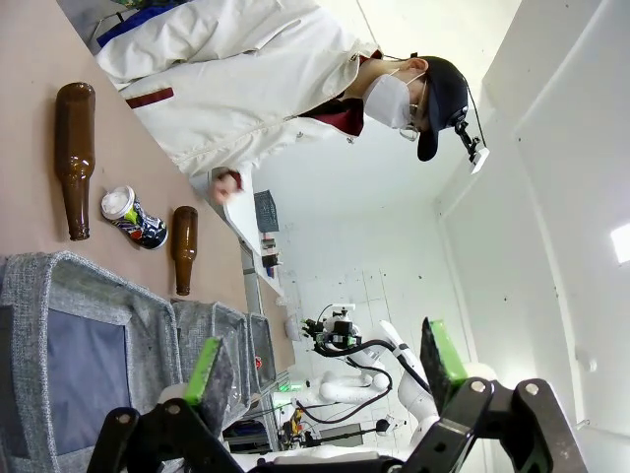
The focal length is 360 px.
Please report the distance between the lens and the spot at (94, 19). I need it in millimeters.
~1270 millimeters
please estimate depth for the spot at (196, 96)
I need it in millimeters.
~640 millimeters
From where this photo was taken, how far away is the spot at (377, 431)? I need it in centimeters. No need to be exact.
~219 centimeters
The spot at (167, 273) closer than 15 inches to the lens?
No
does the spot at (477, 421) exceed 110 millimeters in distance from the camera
No
